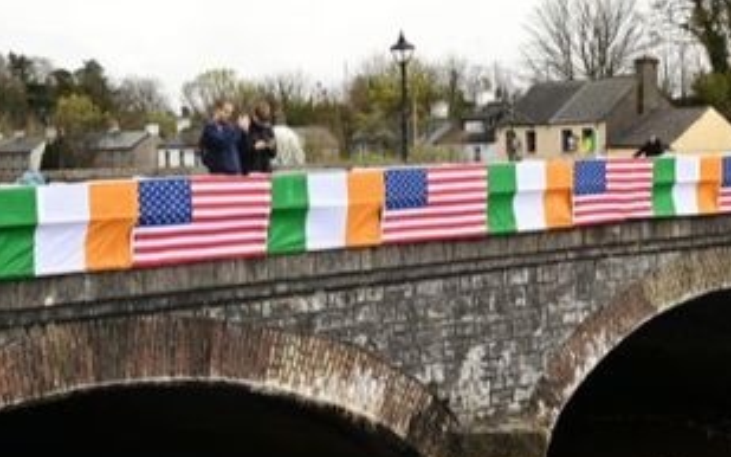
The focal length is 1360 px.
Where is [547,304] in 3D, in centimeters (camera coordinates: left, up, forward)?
(-203, -84, 1515)

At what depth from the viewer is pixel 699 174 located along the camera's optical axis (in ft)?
55.3

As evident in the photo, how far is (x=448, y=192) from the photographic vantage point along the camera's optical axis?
14003mm

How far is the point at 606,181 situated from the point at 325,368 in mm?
4680

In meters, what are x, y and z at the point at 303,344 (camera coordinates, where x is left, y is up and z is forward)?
(0.57, -1.07, 12.60)

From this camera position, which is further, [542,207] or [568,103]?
[568,103]

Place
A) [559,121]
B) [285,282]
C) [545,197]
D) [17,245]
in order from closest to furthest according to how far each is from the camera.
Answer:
[17,245] < [285,282] < [545,197] < [559,121]

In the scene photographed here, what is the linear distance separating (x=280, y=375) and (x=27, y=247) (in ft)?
9.42

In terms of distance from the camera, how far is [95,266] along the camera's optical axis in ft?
36.1

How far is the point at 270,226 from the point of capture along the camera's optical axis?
1235cm

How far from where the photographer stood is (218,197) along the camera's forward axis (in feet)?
39.4

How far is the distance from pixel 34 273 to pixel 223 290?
196cm

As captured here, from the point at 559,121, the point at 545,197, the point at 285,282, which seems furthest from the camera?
the point at 559,121

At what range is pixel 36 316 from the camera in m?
10.7

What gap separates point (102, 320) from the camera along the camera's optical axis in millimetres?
11125

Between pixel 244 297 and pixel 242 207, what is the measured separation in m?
0.81

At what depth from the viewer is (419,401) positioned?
1370 cm

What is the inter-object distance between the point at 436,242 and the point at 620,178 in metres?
3.03

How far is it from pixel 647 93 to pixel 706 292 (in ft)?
166

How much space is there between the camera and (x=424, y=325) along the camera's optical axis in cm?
1383

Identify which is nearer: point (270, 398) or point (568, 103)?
point (270, 398)

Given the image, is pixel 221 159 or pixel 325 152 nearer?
pixel 221 159

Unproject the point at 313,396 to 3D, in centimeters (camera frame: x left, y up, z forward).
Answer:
(49, -157, 1273)
